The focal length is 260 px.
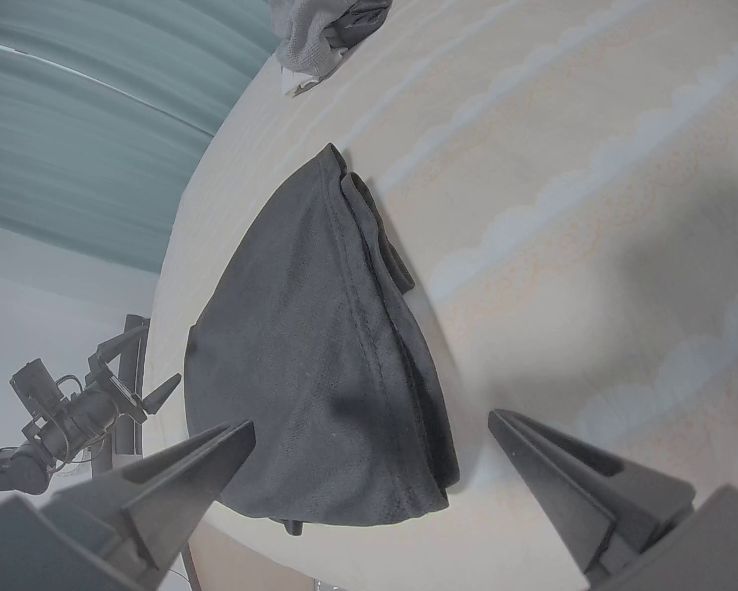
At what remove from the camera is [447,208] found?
4.58 inches

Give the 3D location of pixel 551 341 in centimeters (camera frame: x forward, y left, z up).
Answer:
(7.6, -6.3, -1.6)

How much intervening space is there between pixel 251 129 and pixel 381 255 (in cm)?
52.3

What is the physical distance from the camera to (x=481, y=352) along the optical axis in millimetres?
92

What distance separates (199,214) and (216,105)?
110.5 cm

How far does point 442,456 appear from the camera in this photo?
8.7 cm

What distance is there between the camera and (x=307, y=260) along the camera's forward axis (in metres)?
0.152

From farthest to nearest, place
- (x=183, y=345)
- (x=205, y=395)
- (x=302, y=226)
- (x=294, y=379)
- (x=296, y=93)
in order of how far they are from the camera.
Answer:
1. (x=183, y=345)
2. (x=296, y=93)
3. (x=205, y=395)
4. (x=302, y=226)
5. (x=294, y=379)

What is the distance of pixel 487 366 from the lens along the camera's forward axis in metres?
0.089

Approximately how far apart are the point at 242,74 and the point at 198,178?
2.293 ft

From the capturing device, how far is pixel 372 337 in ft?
0.360

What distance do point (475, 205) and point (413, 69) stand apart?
0.144 m

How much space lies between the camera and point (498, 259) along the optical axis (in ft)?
0.313

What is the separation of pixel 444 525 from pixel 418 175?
0.549ft

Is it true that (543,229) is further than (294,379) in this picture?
No

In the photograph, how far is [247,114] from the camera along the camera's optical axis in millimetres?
558

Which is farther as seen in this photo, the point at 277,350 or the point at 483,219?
the point at 277,350

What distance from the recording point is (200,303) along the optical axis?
0.355 metres

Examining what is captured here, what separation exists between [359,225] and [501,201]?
0.071 meters

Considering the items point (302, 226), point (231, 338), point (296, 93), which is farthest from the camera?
point (296, 93)

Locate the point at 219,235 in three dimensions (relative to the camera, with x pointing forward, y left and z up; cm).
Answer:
(36.4, 23.6, 9.4)

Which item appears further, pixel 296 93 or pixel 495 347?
pixel 296 93

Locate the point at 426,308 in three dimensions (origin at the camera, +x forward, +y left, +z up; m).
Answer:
(0.112, -0.026, -0.006)
